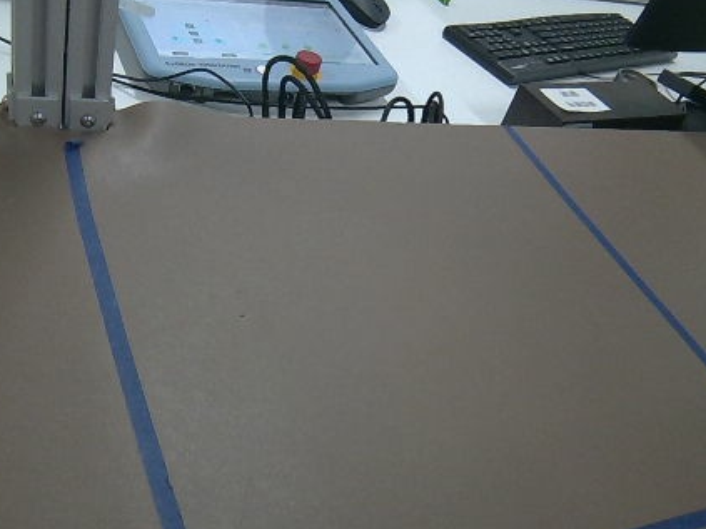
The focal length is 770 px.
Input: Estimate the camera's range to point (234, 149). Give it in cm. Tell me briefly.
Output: The camera is separated from point (234, 149) by 58.2 centimeters.
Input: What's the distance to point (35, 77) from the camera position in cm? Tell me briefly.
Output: In this image, the depth of point (35, 77) is roughly 50.4 centimeters.
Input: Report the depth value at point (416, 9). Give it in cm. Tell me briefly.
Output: The distance between the lens and point (416, 9) is 119.3 centimeters.
